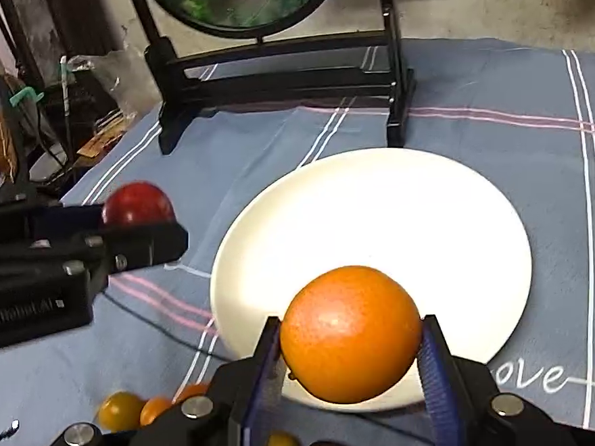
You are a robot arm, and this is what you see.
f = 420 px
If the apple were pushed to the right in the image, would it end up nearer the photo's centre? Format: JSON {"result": "yes"}
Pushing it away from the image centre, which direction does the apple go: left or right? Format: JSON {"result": "left"}
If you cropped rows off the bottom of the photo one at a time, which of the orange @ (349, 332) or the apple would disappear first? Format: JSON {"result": "the orange"}
